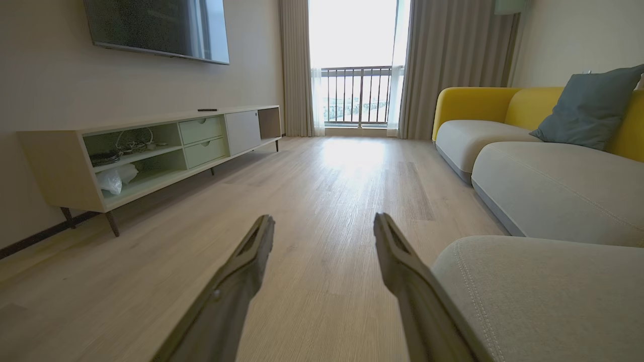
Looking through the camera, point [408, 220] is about 4.0 ft away.
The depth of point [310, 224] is 4.0 ft.
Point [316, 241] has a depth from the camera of 3.6 ft.
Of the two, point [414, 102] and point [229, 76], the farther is point [414, 102].
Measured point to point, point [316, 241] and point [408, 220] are 1.6 ft apart.
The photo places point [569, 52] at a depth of 6.1 ft.
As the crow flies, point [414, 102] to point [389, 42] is 2.7 ft.
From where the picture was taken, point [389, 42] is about 10.3 ft away.
